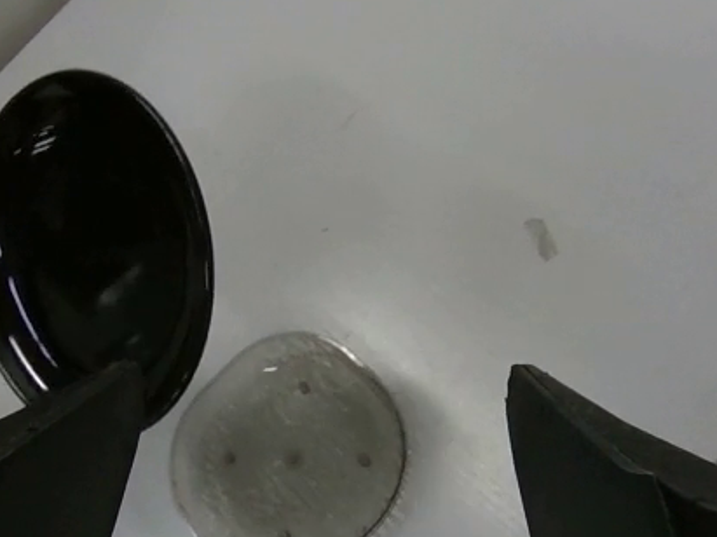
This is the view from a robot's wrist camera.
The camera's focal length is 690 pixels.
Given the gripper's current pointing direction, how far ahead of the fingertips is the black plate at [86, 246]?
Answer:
Estimated 120 mm.
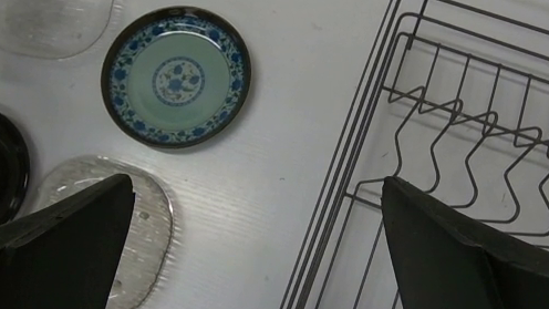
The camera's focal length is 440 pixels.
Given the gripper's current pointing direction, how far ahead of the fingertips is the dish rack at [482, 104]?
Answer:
Estimated 213 mm.
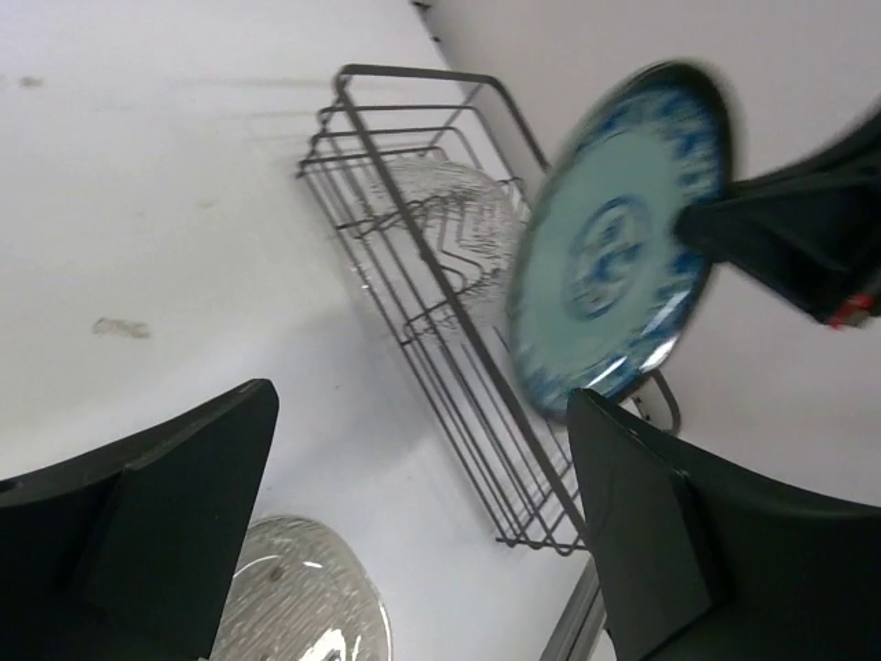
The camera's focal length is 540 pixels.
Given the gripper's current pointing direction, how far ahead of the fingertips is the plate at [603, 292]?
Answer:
Estimated 88 mm.
